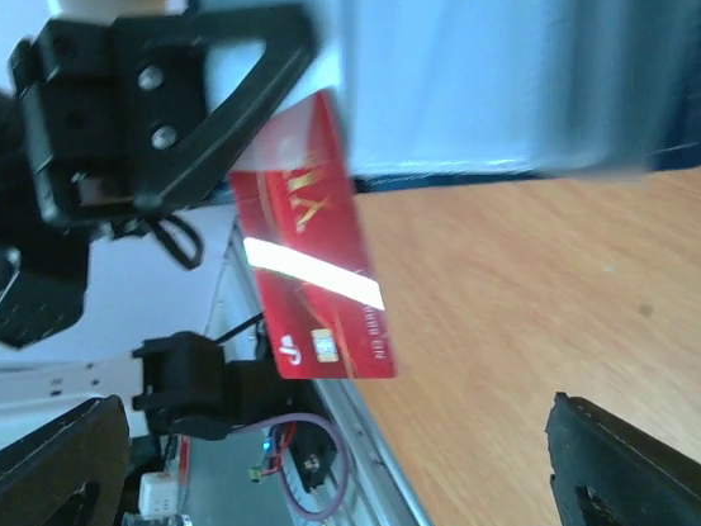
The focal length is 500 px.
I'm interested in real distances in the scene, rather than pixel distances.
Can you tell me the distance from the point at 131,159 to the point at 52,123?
27 mm

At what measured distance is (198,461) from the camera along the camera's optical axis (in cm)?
78.9

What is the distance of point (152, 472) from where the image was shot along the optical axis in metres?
0.963

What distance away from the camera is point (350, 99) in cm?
13.6

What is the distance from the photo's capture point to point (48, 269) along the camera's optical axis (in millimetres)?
257

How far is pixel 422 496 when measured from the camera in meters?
0.338

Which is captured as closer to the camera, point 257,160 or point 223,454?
point 257,160

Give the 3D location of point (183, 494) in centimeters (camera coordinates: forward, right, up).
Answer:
(83.7, -28.2, -39.1)

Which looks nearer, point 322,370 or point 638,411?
point 322,370

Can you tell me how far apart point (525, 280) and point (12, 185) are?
0.265 metres

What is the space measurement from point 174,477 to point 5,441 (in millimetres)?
546

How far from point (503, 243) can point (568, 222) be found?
44mm

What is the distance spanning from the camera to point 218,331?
2.458 feet

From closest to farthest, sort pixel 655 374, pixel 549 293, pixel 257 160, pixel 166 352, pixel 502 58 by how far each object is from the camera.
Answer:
pixel 502 58
pixel 257 160
pixel 655 374
pixel 549 293
pixel 166 352

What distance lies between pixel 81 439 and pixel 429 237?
29.5cm

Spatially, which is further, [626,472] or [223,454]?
[223,454]

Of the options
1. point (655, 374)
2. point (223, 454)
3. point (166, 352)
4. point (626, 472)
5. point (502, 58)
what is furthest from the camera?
point (223, 454)

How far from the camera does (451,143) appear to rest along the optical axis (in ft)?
0.433

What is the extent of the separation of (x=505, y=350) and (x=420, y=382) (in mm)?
81

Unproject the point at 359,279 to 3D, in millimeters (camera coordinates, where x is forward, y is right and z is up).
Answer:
(145, 2, -5)

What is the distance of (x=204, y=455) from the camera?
76.0cm

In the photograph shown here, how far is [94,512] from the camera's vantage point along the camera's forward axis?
3.47 inches

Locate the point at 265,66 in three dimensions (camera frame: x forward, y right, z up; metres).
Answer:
(0.146, -0.025, 0.058)
